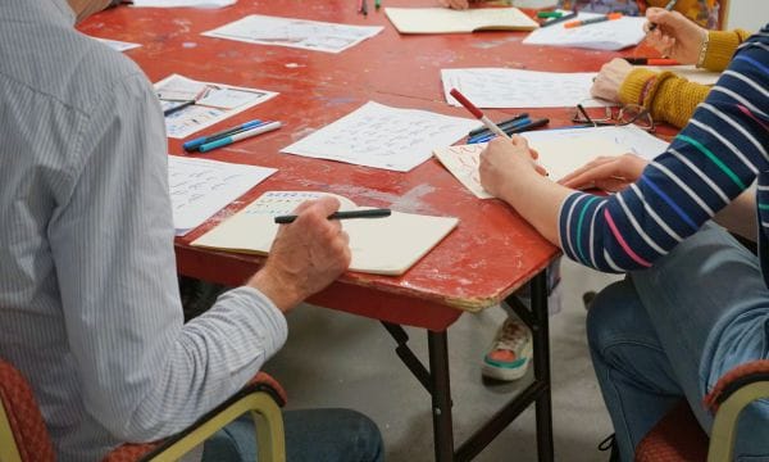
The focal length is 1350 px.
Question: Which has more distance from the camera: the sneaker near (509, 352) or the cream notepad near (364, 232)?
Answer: the sneaker

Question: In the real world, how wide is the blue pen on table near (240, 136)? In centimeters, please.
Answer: 1.0 centimeters

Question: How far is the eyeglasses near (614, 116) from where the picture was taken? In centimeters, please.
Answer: 190.7 centimeters

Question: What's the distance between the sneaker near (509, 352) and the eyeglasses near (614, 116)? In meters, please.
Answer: 0.635 meters

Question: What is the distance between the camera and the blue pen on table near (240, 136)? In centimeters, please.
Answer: 186.9 centimeters

